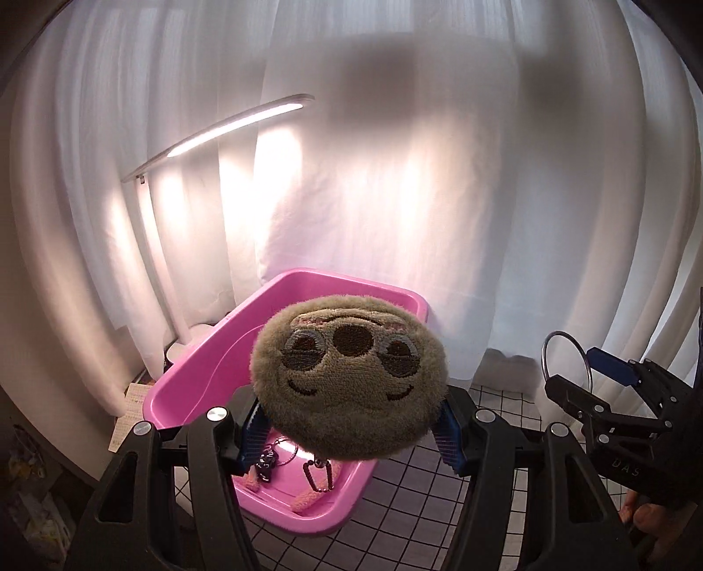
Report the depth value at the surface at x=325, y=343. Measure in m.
Approximately 0.086 metres.
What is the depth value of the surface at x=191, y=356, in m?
The camera is 0.291 metres from the surface at x=191, y=356.
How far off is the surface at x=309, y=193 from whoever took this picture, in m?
About 0.398 metres from the camera.
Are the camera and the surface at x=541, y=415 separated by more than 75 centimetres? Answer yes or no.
no
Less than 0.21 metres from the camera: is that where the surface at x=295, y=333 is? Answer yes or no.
yes
